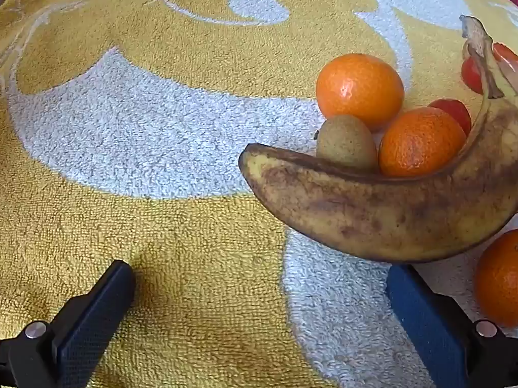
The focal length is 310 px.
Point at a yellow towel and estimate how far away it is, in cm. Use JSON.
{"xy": [259, 372], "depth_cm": 8.7}
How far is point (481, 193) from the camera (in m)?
0.08
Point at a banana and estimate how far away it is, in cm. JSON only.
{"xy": [434, 216], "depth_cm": 8.3}
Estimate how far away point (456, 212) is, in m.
0.08
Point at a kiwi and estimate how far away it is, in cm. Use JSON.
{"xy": [346, 143], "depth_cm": 11.9}
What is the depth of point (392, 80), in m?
0.13
